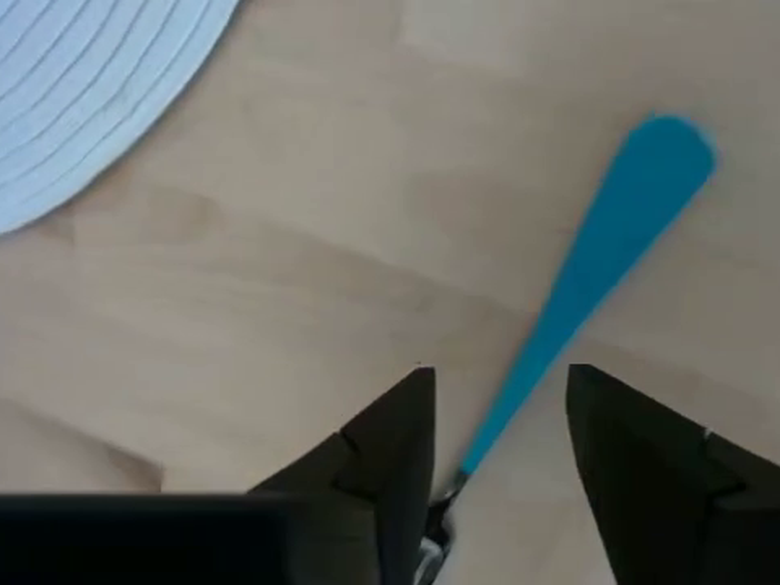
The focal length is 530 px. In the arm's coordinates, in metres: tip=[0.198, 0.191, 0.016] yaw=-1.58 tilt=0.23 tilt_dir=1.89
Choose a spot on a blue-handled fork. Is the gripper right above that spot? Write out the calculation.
Blue-handled fork: pixel (587, 293)
Going straight down, the gripper lands at: (512, 331)
Error right in the image ≈ 0.017 m
Error up in the image ≈ 0.012 m
Image right, in the arm's axes = (cos(yaw), sin(yaw)) = (cos(-1.58), sin(-1.58)) = (-0.009, -1.000)
Image up, in the arm's axes = (-sin(yaw), cos(yaw)) = (1.000, -0.009)
Move = error right · image right + error up · image up = 0.017 · (-0.009, -1.000) + 0.012 · (1.000, -0.009) = (0.012, -0.017) m
New position = tip + move = (0.198, 0.191) + (0.012, -0.017) = (0.210, 0.174) m
Length of the move = √(0.012² + (-0.017)²) = 0.021 m
Lined up (within 0.02 m)? 0.021 ≥ 0.02, so no
